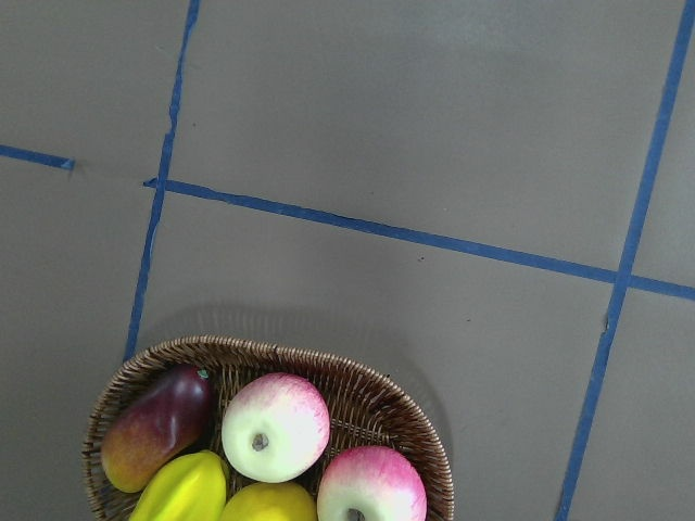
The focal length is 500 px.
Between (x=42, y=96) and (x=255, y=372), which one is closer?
(x=255, y=372)

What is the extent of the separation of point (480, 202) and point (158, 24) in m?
0.33

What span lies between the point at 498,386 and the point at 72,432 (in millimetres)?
399

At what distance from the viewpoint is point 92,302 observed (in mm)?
470

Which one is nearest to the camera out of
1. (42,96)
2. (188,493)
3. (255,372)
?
(188,493)

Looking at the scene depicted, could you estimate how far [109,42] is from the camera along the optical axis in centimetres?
45.5

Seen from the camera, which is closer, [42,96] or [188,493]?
[188,493]

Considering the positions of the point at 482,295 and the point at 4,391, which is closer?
the point at 482,295

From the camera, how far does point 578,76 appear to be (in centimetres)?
40.0

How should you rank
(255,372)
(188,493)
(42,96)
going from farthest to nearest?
(42,96)
(255,372)
(188,493)

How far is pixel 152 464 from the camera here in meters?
0.40

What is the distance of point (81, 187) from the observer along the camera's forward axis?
1.530ft

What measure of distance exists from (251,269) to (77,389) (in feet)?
0.68

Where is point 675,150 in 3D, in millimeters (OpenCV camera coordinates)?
(257, -85, 393)

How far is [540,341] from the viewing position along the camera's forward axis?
1.360 feet

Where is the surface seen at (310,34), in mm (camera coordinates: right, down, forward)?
(-33, -192, 429)

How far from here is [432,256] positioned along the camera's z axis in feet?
1.39

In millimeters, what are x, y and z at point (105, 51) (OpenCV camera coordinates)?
(-221, -189, 456)

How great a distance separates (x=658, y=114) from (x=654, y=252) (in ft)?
0.36

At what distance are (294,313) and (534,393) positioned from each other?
214 mm

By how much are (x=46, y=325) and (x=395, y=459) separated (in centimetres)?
35.0

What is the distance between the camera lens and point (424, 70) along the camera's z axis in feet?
1.37

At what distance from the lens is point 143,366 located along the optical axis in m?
0.42
